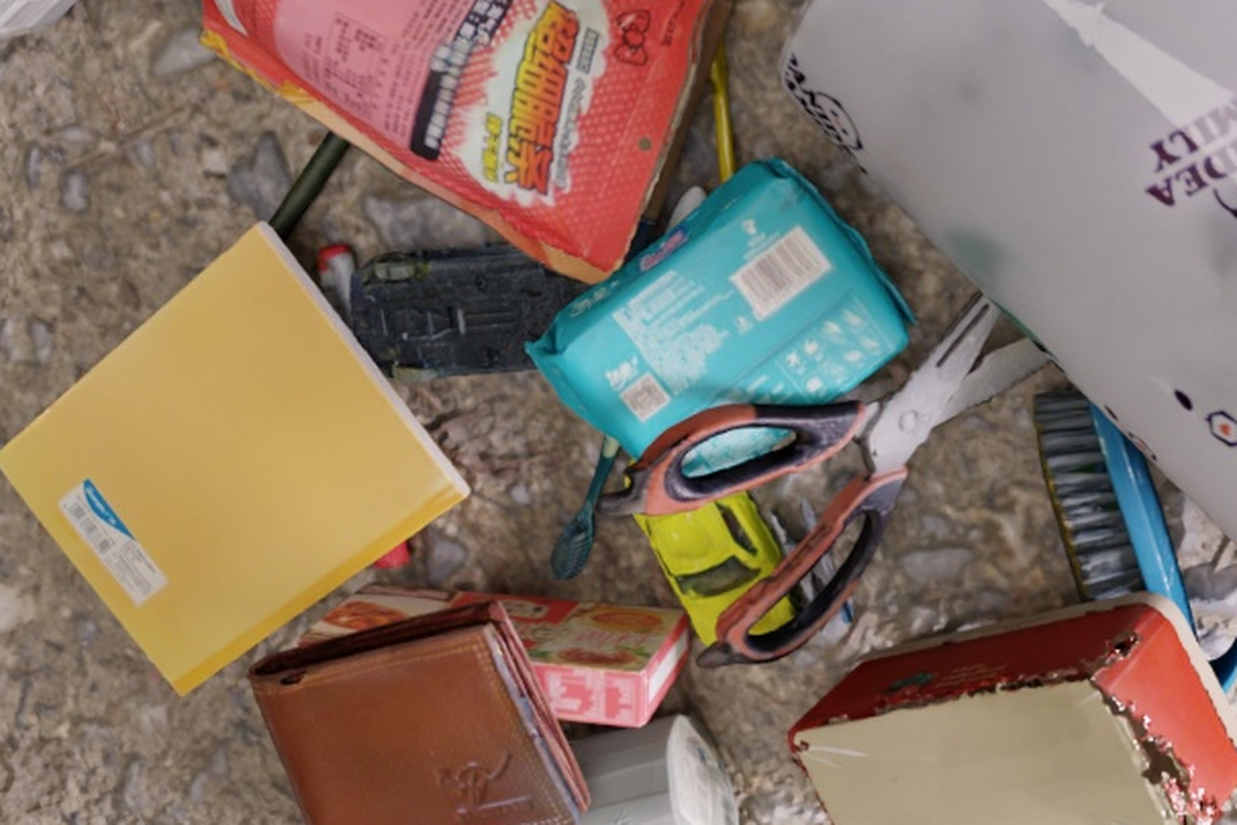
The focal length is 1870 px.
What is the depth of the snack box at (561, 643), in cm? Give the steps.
Edges: (302, 636), (680, 673)
Physical size ≈ 16.2 cm
Size in the image = √((680 − 302)² + (673 − 636)²) = 380 px
Distance from the camera = focal length × physical size / size in the image = 1870 × 16.2 / 380 = 79.7 cm
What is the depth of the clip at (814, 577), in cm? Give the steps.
Edges: (779, 506), (833, 643)
Physical size ≈ 6.2 cm
Size in the image = √((833 − 779)² + (643 − 506)²) = 147 px
Distance from the camera = focal length × physical size / size in the image = 1870 × 6.2 / 147 = 78.9 cm
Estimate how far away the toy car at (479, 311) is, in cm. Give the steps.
Edges: (348, 304), (584, 291)
Physical size ≈ 9.9 cm
Size in the image = √((584 − 348)² + (304 − 291)²) = 236 px
Distance from the camera = focal length × physical size / size in the image = 1870 × 9.9 / 236 = 78.4 cm
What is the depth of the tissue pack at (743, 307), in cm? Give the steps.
Edges: (600, 433), (856, 233)
Physical size ≈ 12.8 cm
Size in the image = √((856 − 600)² + (433 − 233)²) = 325 px
Distance from the camera = focal length × physical size / size in the image = 1870 × 12.8 / 325 = 73.6 cm
